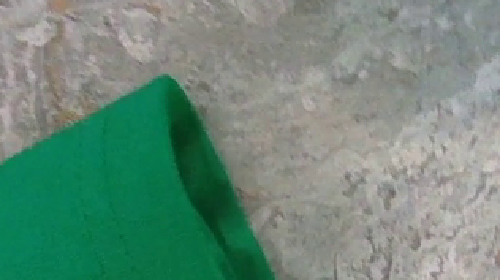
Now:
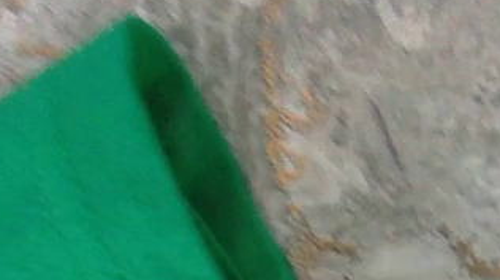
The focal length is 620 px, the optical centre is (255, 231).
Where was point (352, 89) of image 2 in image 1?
[110, 91]
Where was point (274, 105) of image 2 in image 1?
[62, 108]
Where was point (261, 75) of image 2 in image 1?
[52, 90]
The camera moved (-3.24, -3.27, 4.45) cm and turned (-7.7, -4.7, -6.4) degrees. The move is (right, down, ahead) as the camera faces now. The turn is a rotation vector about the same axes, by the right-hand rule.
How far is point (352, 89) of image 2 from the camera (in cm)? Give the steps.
Match in image 1: (110, 91)
Lens distortion: small
With the camera's turn undone = (110, 91) rotated by (7.7, 4.7, 6.4) degrees = (179, -10)
Shift in x = 179 - 352 = -173 px
Pixels from centre = 179 - 255 = -76 px
Depth = (focal length × move right - pixels from centre × move ahead) / shift = (620 × (-3.24) - (-76) × 4.45) / (-173) = (-2008.8 - (-338.2)) / (-173) = -1670.6 / (-173) = 9.7 cm
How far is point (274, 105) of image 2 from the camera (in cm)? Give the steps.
Match in image 1: (62, 108)
Lens distortion: small
With the camera's turn undone = (62, 108) rotated by (7.7, 4.7, 6.4) degrees = (130, 4)
Shift in x = 130 - 274 = -144 px
Pixels from centre = 130 - 255 = -125 px
Depth = (focal length × move right - pixels from centre × move ahead) / shift = (620 × (-3.24) - (-125) × 4.45) / (-144) = (-2008.8 - (-556.25)) / (-144) = -1452.55 / (-144) = 10.1 cm
